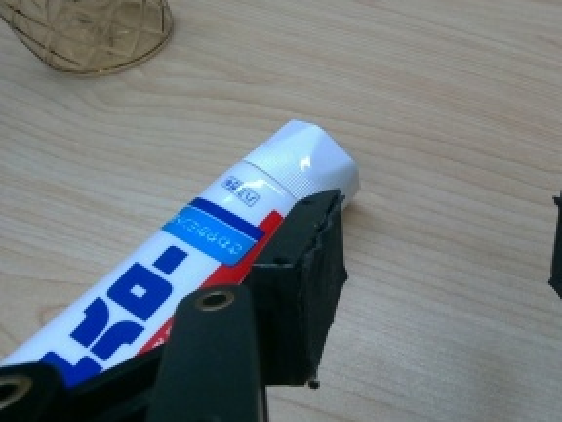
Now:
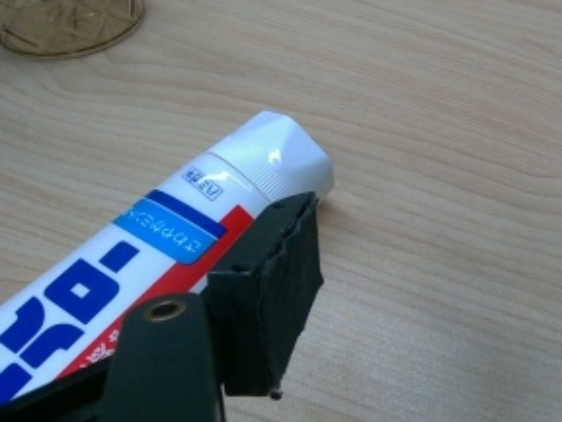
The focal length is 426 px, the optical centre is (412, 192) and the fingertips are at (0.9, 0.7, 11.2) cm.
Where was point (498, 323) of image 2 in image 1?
[519, 314]
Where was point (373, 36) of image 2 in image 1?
[390, 40]
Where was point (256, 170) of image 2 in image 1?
[289, 177]
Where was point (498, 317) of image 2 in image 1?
[519, 309]
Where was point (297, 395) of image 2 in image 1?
[333, 384]
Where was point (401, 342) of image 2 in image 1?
[427, 334]
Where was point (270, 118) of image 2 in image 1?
[299, 127]
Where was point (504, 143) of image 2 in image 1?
[520, 141]
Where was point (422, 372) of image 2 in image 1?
[448, 361]
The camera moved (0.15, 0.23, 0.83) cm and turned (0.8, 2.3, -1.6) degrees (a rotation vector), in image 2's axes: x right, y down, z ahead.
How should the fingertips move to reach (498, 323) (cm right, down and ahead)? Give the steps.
In image 1: (519, 314)
Lens distortion: small
With the camera's turn undone = (519, 314) rotated by (-0.8, -2.3, 1.6) degrees = (498, 322)
Shift in y = 322 − 323 = -1 px, too small to triangulate
Depth ≈ 14.2 cm
Right of the camera = (x − centre x) × depth ÷ focal length = (498 − 412) × 14.2 ÷ 426 = 2.9 cm
Down from the camera = (y − centre y) × depth ÷ focal length = (323 − 192) × 14.2 ÷ 426 = 4.4 cm
From the fingertips = (right, down, depth) − fingertips = (2.9, 4.4, 14.2) − (0.9, 0.7, 11.2) = (2.0, 3.7, 3.0) cm
Is that point where the fingertips would close? no
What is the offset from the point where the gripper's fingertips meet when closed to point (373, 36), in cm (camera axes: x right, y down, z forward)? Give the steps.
In image 1: (390, 40)
Lens distortion: small
With the camera's turn undone = (390, 40) rotated by (-0.8, -2.3, 1.6) degrees = (377, 45)
Shift in y = 45 − 36 = 9 px, too small to triangulate
Depth ≈ 23.4 cm
Right of the camera = (x − centre x) × depth ÷ focal length = (373 − 412) × 23.4 ÷ 426 = -2.1 cm
Down from the camera = (y − centre y) × depth ÷ focal length = (36 − 192) × 23.4 ÷ 426 = -8.6 cm
From the fingertips = (right, down, depth) − fingertips = (-2.1, -8.6, 23.4) − (0.9, 0.7, 11.2) = (-3.0, -9.3, 12.2) cm
Is that point where the fingertips would close? no
